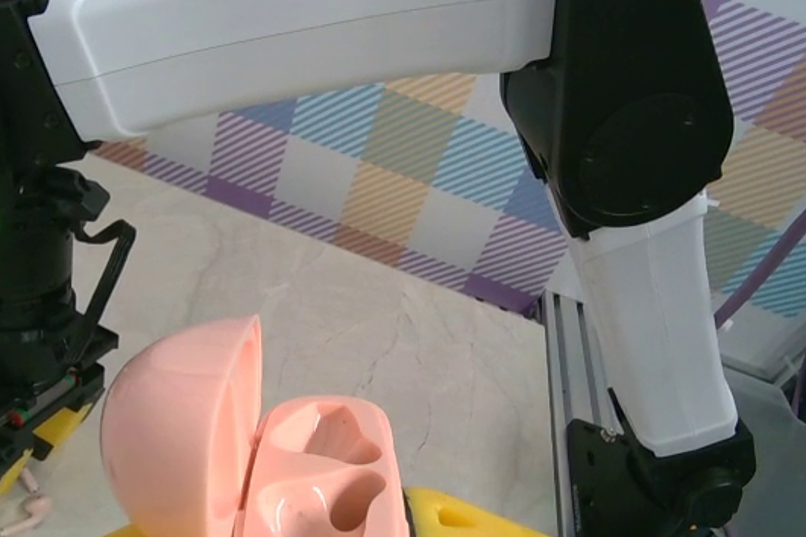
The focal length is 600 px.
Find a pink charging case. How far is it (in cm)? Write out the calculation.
Position in the image: (296, 495)
Edges: (132, 522), (398, 475)
Apparent size = sqrt((398 - 132)**2 + (522 - 475)**2) = 270 px
Real size ~ 3.3 cm
Depth = focal length * real size / apparent size = 600 * 3.3 / 270 = 7.3 cm
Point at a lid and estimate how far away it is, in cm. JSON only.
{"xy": [182, 408], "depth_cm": 6.2}
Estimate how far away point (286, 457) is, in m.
0.081
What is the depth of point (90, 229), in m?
0.590
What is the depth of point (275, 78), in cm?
21.8
